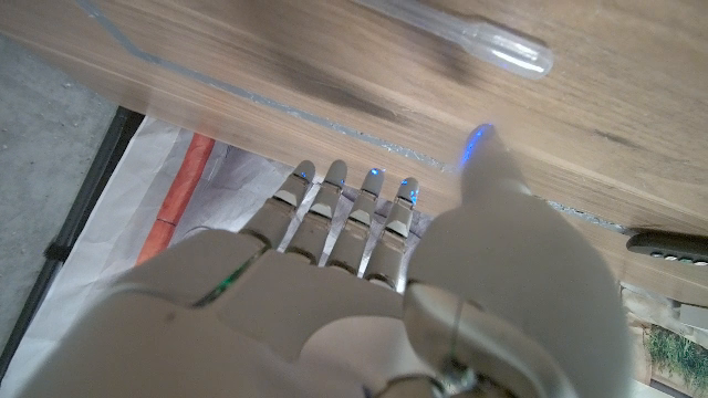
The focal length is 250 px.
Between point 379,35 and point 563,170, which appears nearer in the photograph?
point 379,35

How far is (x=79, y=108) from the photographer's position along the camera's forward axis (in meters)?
0.425

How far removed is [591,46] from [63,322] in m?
0.715

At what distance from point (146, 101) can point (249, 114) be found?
0.216 m

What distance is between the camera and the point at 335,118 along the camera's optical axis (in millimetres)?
242

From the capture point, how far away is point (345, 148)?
0.313 metres

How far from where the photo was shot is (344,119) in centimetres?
23.9

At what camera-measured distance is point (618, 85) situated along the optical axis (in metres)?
0.118

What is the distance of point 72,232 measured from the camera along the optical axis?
1.475ft

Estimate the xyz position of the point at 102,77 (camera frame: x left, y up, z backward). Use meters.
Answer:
(0.357, 0.167, -0.345)

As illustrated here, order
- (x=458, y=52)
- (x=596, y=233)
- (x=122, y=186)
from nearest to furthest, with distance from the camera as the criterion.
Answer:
(x=458, y=52), (x=596, y=233), (x=122, y=186)

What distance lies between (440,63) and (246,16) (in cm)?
12.0

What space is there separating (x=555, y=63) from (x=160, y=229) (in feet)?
1.918

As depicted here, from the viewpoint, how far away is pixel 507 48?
0.118 metres

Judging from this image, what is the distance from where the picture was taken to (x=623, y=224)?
271 mm

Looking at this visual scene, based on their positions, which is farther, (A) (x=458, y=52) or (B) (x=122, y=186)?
(B) (x=122, y=186)

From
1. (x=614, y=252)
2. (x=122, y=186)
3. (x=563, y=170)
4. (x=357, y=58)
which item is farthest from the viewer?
(x=122, y=186)

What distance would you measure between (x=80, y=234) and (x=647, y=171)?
74.4 centimetres

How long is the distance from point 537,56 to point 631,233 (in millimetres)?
299

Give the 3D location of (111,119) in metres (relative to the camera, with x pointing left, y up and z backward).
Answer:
(0.482, 0.158, -0.482)

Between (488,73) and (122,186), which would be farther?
(122,186)

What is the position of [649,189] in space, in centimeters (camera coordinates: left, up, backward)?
(-22.7, 1.3, -19.3)

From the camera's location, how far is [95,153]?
47.1 cm
